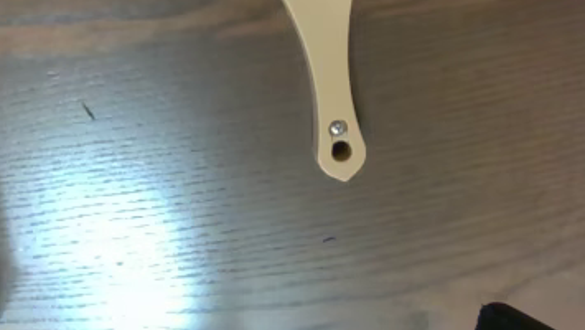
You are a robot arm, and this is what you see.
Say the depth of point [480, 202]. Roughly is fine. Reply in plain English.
It's roughly 32 centimeters from the lens.
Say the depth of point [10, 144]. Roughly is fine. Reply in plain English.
It's roughly 26 centimeters from the lens.
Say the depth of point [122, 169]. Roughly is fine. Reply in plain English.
It's roughly 28 centimeters from the lens.
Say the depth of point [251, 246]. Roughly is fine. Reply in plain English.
It's roughly 31 centimeters from the lens.
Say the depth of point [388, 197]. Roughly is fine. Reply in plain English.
It's roughly 31 centimeters from the lens.
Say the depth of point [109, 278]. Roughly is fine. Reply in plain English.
It's roughly 30 centimeters from the lens.
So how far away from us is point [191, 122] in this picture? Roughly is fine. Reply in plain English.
Estimated at 27 centimeters.
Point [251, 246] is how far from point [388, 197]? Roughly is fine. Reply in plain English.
I'd say 8 centimeters.
